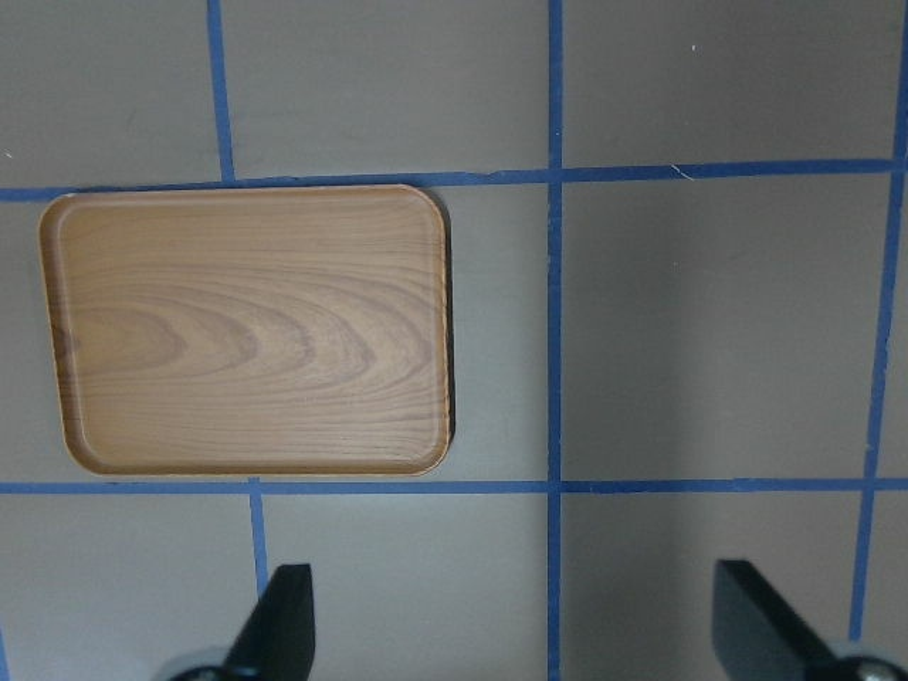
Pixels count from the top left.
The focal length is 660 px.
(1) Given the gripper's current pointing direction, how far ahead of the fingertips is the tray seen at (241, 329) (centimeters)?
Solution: 35.5
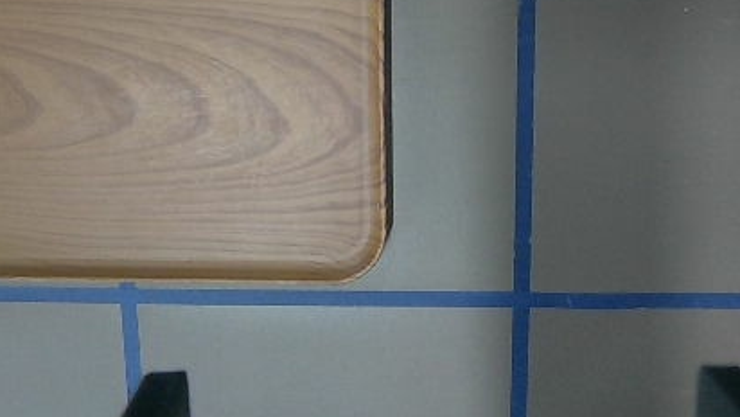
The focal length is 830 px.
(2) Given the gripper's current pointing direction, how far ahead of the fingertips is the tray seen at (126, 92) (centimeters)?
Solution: 33.6
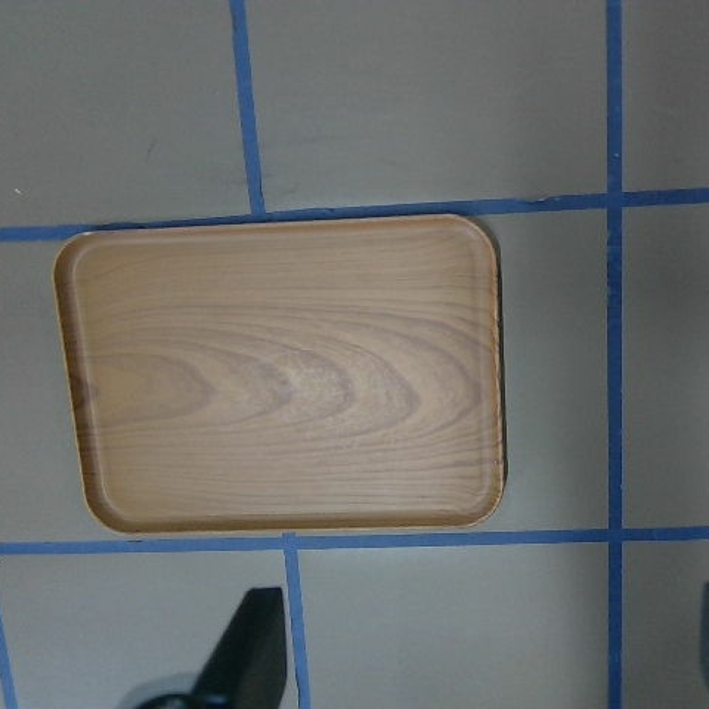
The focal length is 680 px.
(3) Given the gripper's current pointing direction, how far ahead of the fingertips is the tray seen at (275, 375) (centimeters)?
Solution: 33.4
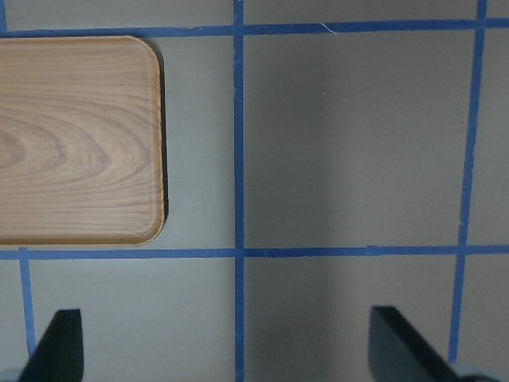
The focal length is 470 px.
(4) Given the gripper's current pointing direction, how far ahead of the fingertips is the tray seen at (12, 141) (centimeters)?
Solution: 35.1
